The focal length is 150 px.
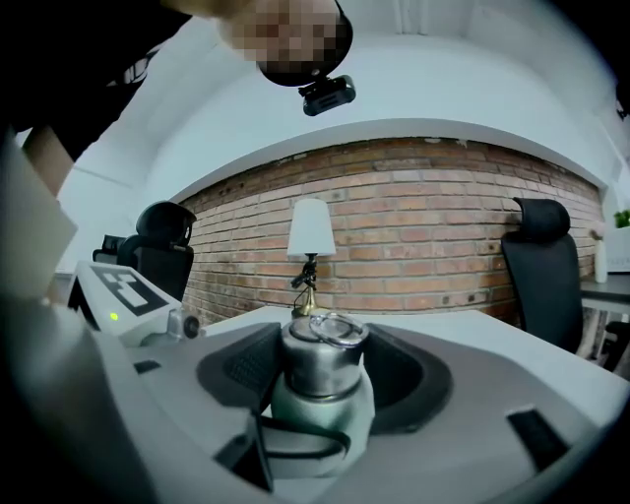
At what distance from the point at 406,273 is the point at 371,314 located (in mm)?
190

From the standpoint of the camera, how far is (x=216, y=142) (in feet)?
2.286

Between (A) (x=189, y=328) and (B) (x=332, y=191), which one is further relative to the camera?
(B) (x=332, y=191)

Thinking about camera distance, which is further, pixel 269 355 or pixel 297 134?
pixel 297 134

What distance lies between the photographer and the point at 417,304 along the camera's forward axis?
44.5 centimetres

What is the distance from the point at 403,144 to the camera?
50.3cm

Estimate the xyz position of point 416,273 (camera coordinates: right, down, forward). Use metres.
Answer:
(0.344, 0.074, 0.458)

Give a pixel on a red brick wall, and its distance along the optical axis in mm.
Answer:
(424,216), 464 mm

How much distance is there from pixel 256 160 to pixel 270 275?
0.562 m

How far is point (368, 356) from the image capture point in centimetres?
9.5

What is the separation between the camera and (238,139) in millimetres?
622

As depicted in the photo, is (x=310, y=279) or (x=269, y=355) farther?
(x=310, y=279)

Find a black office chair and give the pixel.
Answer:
(540, 266)

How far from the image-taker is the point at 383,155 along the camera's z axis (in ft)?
1.733

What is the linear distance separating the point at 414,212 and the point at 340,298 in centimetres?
42.3

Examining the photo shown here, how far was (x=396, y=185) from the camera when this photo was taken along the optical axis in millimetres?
506

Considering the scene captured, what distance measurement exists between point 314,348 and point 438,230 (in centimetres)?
58.1

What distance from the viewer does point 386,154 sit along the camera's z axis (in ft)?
1.721

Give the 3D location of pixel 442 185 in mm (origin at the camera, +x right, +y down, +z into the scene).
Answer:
(481, -256, 446)
